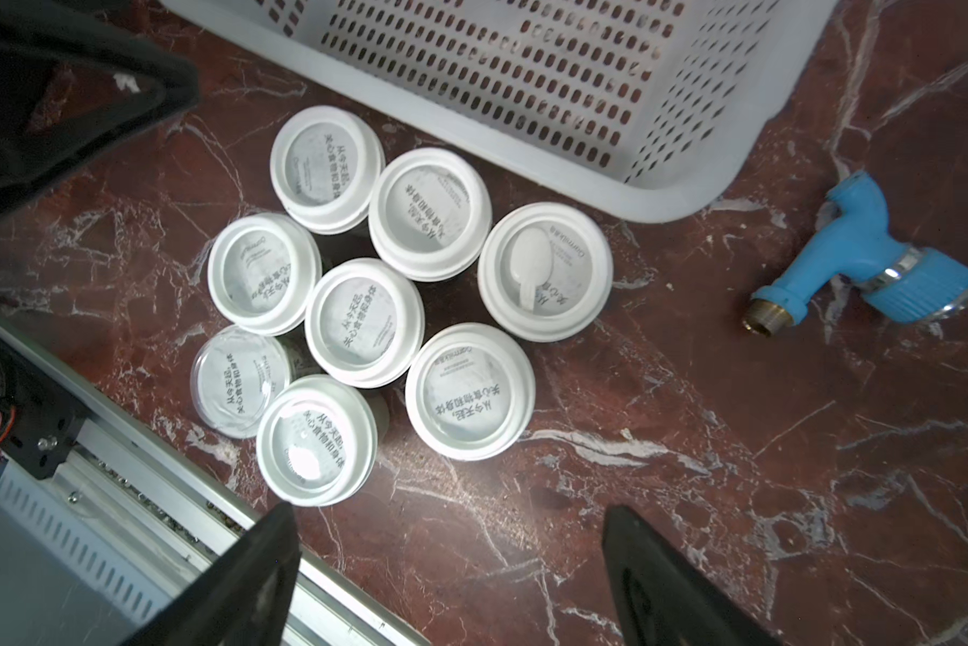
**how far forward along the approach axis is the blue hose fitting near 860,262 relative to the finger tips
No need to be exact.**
Something like 15 centimeters.

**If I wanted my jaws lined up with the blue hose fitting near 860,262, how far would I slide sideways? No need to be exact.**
Estimate: 24 centimeters to the right.

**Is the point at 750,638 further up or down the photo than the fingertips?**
In the photo, the point at 750,638 appears further down.

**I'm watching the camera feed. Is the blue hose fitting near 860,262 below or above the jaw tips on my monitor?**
The blue hose fitting near 860,262 appears above the jaw tips in the image.

